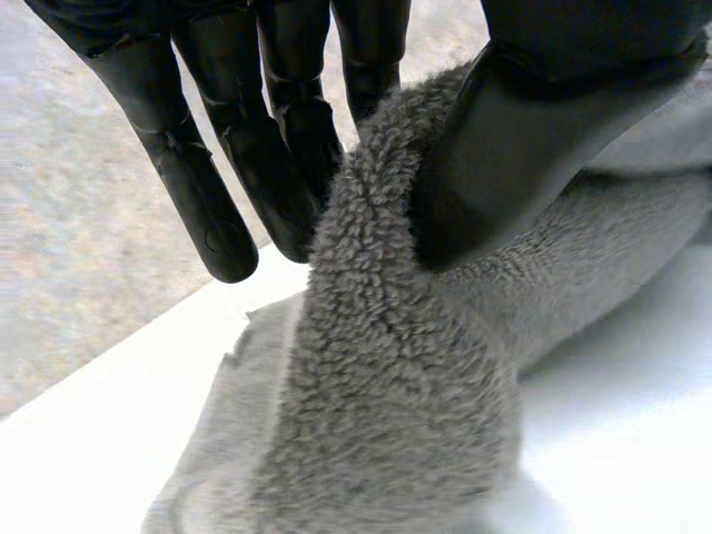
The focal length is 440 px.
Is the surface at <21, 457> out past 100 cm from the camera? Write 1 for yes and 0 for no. 0
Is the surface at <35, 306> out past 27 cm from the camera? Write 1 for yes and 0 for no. 1
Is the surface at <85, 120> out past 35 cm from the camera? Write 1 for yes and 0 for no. 1
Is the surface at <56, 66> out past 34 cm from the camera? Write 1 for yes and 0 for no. 1
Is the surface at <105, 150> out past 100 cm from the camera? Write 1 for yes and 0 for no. 0
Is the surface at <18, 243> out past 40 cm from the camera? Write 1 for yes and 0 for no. 1
